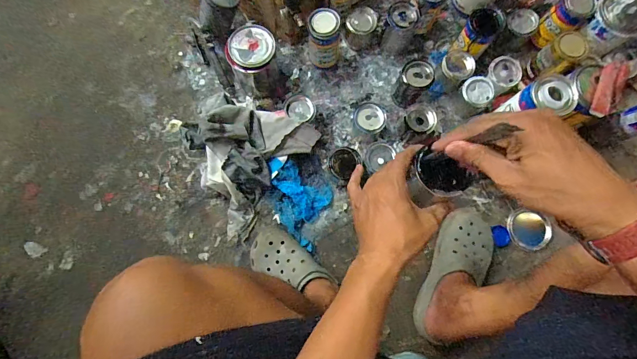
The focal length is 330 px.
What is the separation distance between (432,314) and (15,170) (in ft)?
3.12

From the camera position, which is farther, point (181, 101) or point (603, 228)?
point (181, 101)

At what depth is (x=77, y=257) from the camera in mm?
733

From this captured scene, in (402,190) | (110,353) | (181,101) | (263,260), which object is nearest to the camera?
(110,353)

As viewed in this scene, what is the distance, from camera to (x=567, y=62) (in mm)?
725

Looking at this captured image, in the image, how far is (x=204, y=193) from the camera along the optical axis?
2.492ft

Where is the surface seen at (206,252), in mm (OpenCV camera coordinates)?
(-249, 161, 739)

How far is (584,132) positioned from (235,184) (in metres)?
0.89

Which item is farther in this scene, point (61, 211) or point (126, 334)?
point (61, 211)

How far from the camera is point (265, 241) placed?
69.9 cm

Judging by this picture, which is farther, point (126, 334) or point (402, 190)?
point (402, 190)

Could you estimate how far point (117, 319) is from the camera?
27.3 centimetres

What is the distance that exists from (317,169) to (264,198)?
13.9 cm

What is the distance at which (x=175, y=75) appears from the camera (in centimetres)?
82.6

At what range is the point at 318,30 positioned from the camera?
707mm

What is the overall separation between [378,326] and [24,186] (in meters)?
0.83

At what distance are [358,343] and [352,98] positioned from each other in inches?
24.24

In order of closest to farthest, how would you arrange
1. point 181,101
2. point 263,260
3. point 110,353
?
point 110,353
point 263,260
point 181,101

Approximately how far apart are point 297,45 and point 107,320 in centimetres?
72.2

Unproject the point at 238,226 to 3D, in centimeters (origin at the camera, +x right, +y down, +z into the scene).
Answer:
(-18.0, 10.6, 74.6)

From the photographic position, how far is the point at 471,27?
0.72 metres

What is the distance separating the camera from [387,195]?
0.39 meters

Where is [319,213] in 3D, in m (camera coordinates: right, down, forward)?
(0.002, 0.077, 0.761)
